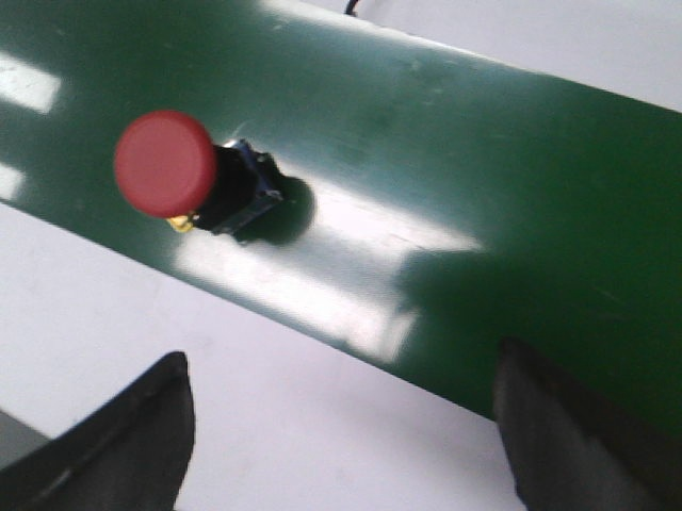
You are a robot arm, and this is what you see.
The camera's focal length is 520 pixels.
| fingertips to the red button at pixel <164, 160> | 0.083 metres |
